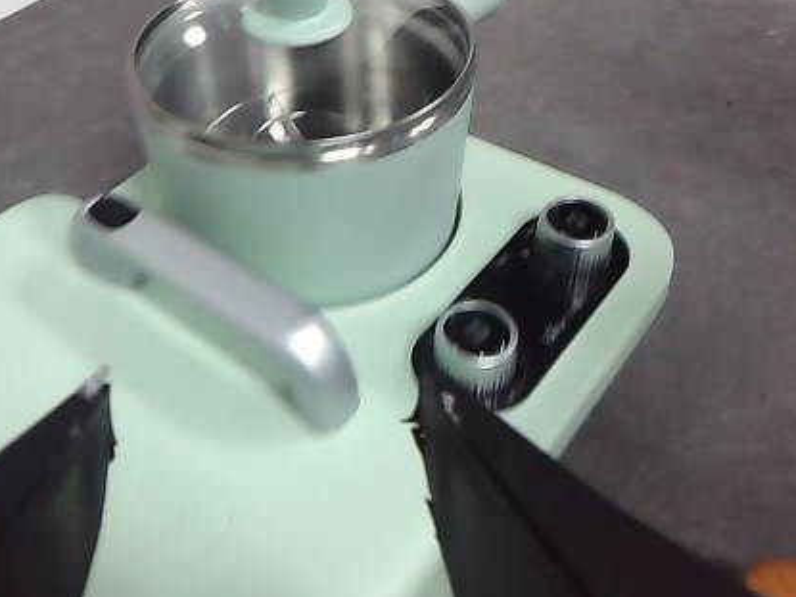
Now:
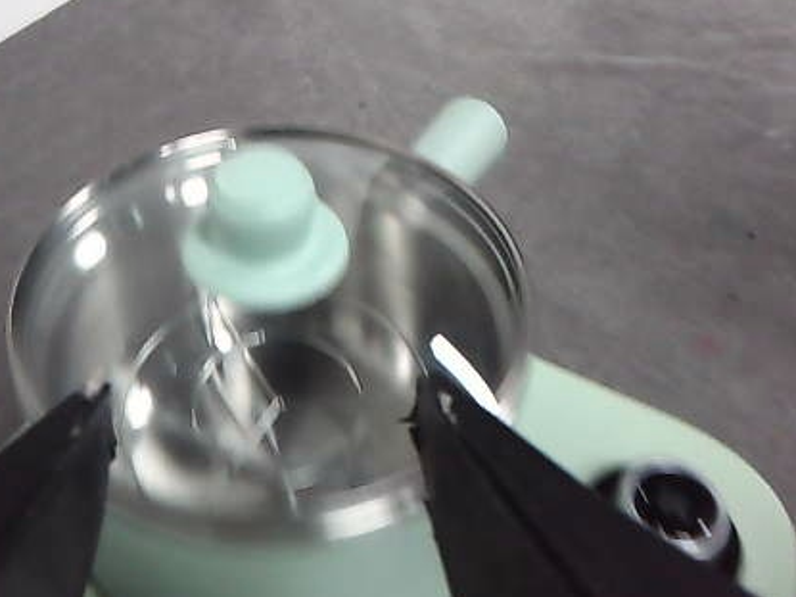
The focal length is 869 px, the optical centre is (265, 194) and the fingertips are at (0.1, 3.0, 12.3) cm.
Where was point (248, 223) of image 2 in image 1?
out of view
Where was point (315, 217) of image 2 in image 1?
out of view
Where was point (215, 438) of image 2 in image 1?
[263, 146]
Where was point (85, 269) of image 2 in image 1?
[188, 48]
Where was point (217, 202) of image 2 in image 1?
out of view
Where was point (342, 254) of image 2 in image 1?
[347, 19]
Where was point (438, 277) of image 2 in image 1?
[426, 64]
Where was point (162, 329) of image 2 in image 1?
[239, 104]
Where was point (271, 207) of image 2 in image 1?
out of view
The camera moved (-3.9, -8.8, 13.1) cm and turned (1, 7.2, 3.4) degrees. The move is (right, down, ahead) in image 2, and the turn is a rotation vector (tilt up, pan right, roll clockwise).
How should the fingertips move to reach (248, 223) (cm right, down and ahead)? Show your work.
Match in image 1: out of view, so can't triangulate
Depth by eye ≈ 23.9 cm
Right of the camera = (x - centre x) × depth / focal length = (248 - 265) × 23.9 / 869 = -0.5 cm
Down from the camera = (y - centre y) × depth / focal length = (223 - 194) × 23.9 / 869 = 0.8 cm
Offset = (right, down, depth) - fingertips = (-0.5, 0.8, 23.9) - (0.1, 3.0, 12.3) = (-0.6, -2.2, 11.6) cm
Would closing now pinch that exact spot? no
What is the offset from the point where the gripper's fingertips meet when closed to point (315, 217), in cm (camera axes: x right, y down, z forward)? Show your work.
Match in image 1: out of view, so can't triangulate
Depth by eye ≈ 25.6 cm
Right of the camera = (x - centre x) × depth / focal length = (315 - 265) × 25.6 / 869 = 1.5 cm
Down from the camera = (y - centre y) × depth / focal length = (217 - 194) × 25.6 / 869 = 0.7 cm
Offset = (right, down, depth) - fingertips = (1.5, 0.7, 25.6) - (0.1, 3.0, 12.3) = (1.4, -2.3, 13.3) cm
Would closing now pinch that exact spot? no
